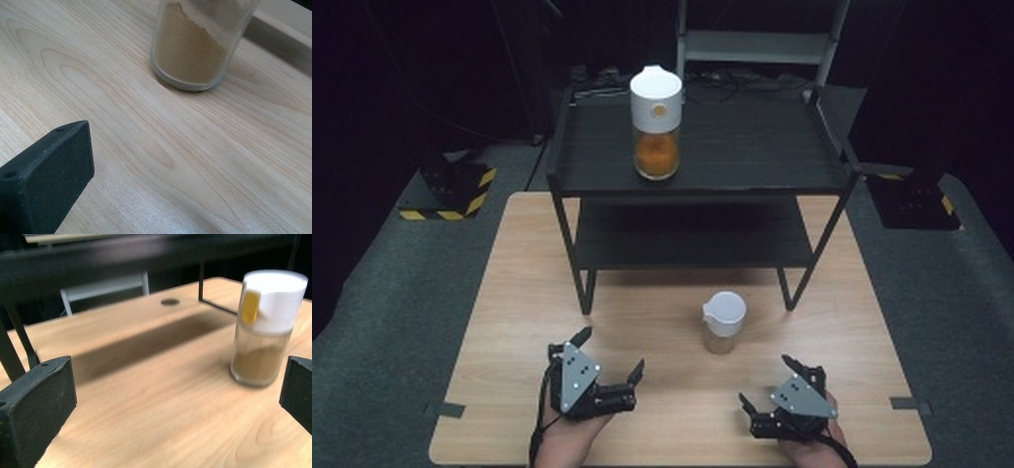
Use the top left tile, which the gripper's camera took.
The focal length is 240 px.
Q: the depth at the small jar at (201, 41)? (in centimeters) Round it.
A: About 11 cm.
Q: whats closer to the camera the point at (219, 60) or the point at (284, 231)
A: The point at (284, 231).
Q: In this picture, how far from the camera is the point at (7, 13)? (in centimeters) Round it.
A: About 15 cm.
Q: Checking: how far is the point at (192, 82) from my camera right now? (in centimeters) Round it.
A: About 13 cm.
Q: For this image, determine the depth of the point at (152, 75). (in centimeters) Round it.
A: About 14 cm.
